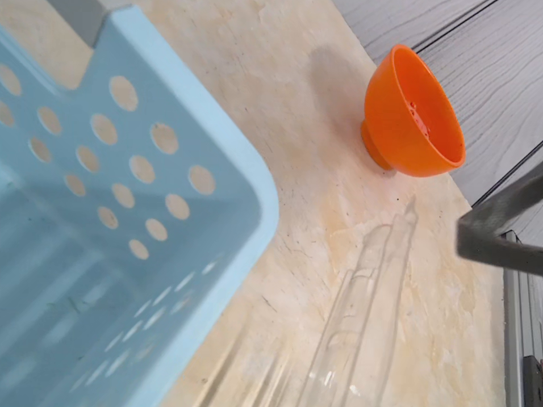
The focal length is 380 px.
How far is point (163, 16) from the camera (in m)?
0.222
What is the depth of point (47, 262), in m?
0.130
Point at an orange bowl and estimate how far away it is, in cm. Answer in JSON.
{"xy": [411, 131], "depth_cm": 29.5}
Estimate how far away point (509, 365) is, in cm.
40.7
